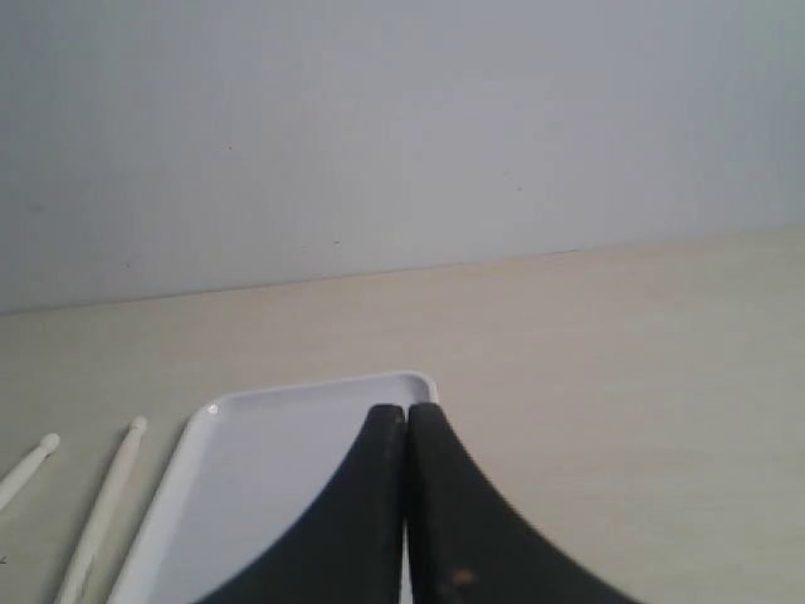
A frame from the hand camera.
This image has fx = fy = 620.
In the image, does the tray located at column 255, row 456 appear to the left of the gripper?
yep
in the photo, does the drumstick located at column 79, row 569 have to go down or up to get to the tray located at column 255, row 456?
up
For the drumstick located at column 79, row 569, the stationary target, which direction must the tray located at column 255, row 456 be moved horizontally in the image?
left
